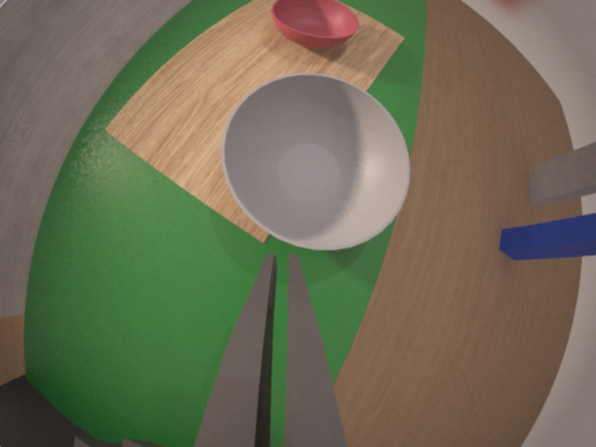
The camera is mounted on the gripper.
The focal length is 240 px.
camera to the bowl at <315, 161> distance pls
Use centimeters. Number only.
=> 29.0
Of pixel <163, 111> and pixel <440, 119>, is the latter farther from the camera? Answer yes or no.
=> Yes
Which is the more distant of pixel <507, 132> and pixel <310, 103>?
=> pixel <507, 132>
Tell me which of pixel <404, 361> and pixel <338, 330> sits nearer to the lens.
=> pixel <338, 330>
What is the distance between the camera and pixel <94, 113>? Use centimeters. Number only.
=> 25.5
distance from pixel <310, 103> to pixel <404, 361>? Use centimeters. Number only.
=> 140.8
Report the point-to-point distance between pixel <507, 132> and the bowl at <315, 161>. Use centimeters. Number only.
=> 253.1
